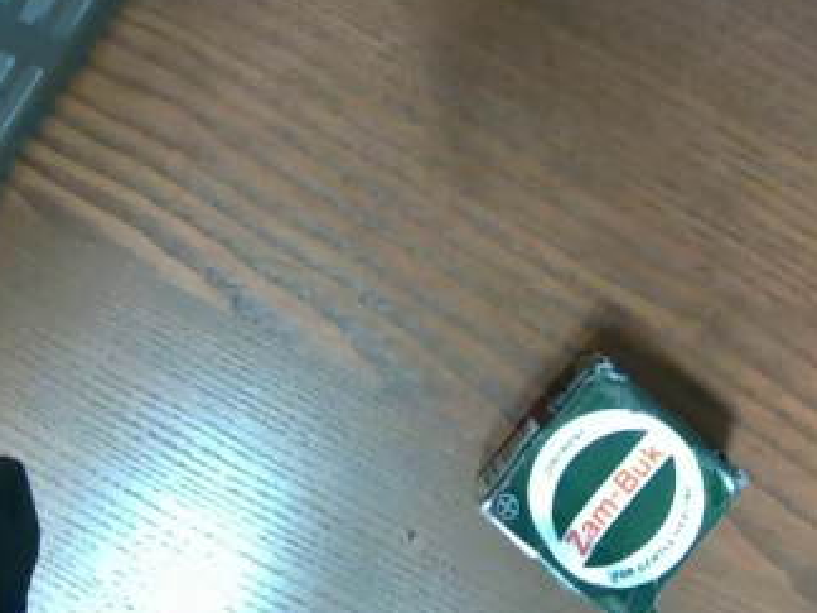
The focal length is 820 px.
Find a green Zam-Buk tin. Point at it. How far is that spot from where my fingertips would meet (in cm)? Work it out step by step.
Where the fingertips would meet: at (416, 508), depth ≈ 9.5 cm
Green Zam-Buk tin: at (606, 490), depth ≈ 26.0 cm
Forward = object depth − fingertip depth = 26.0 − 9.5 = 16.5 cm
Right of the fingertips ≈ 5.9 cm
Down from the fingertips ≈ 5.3 cm
Straight-line distance = √(forward² + right² + down²) = √(16.5² + 5.9² + 5.3²) = 18.3 cm
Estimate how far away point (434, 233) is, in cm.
29.0
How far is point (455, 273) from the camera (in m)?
0.290
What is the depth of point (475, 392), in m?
0.289
